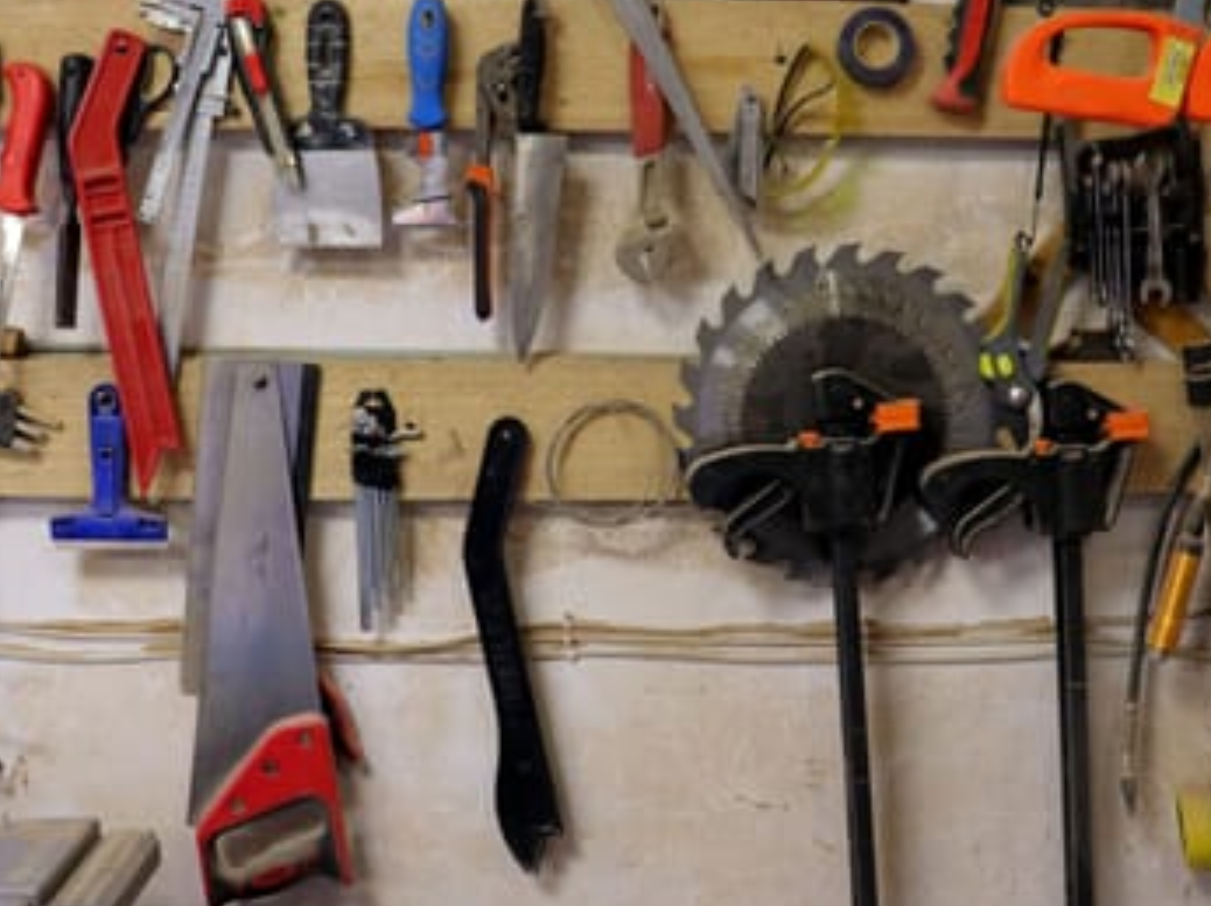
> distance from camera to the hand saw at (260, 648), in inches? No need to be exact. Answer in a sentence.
From where the picture was taken, the hand saw at (260, 648) is about 53 in away.
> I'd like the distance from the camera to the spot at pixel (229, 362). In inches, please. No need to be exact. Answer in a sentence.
Looking through the camera, the spot at pixel (229, 362) is about 52 in away.
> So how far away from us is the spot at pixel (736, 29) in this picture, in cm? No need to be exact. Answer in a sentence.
Seen from the camera, the spot at pixel (736, 29) lies at a depth of 131 cm.
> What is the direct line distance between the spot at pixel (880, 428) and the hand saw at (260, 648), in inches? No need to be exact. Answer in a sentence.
As the crow flies, the spot at pixel (880, 428) to the hand saw at (260, 648) is 24 in.
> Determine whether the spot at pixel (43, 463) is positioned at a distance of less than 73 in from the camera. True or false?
True.
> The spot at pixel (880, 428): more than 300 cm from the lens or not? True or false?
False.
